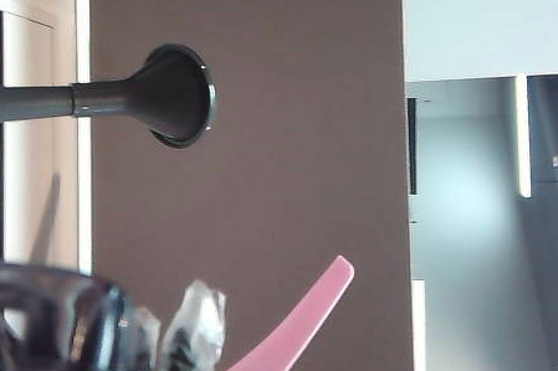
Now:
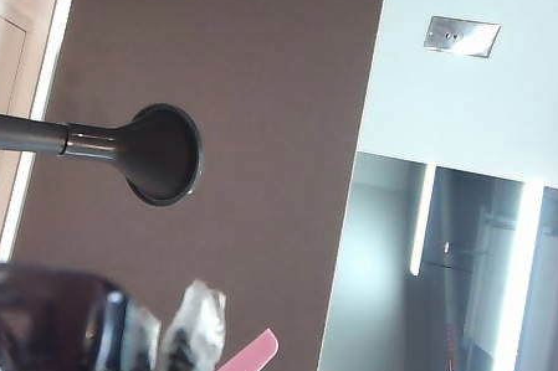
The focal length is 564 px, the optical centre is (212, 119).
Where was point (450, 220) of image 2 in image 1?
[553, 132]
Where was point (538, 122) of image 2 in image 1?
out of view
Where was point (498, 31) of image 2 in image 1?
out of view
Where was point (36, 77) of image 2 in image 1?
[74, 70]
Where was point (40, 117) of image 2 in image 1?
hidden
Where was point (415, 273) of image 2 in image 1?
[527, 195]
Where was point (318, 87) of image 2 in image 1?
[350, 8]
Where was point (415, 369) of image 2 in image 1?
[548, 292]
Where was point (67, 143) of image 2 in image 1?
[75, 102]
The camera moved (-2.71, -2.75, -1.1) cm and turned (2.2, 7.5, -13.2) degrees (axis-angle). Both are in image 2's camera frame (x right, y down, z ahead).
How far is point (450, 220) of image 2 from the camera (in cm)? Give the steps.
Match in image 1: (553, 132)
Lens distortion: small
Corrected for the turn = (553, 132) rotated by (-2.2, -7.5, 13.2) degrees = (447, 217)
Shift in x = 447 - 450 = -3 px, too small to triangulate
Estimated depth ≈ 403.4 cm
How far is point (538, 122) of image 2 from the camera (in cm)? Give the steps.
Match in image 1: out of view, so can't triangulate
Estimated depth ≈ 196.5 cm
